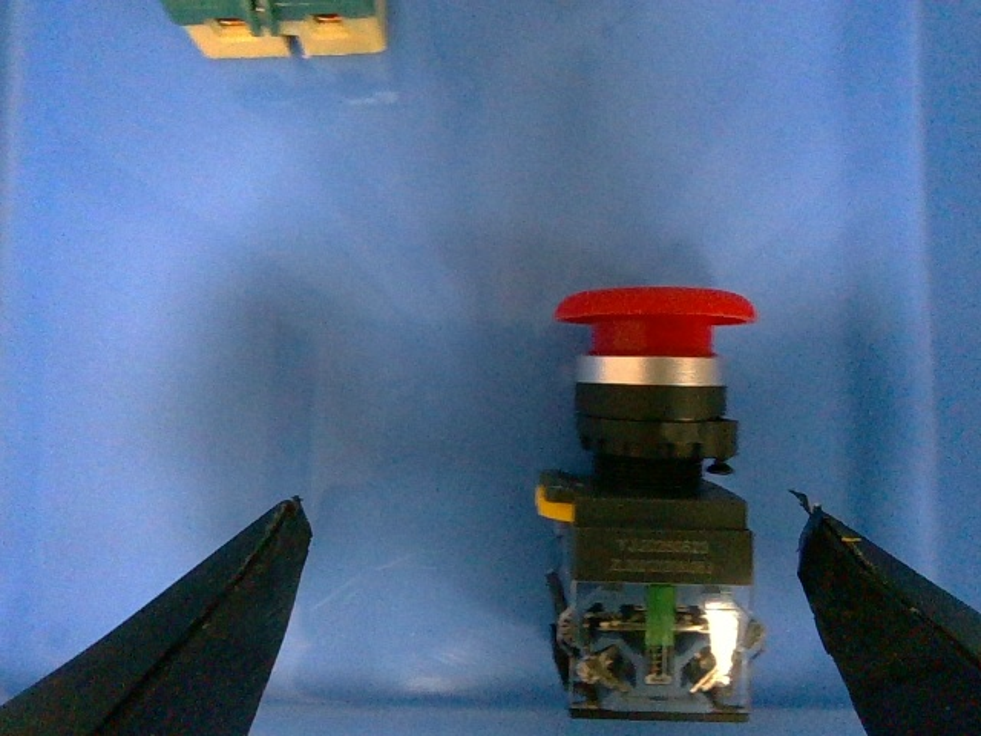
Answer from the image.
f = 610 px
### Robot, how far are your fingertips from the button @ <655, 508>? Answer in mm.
19 millimetres

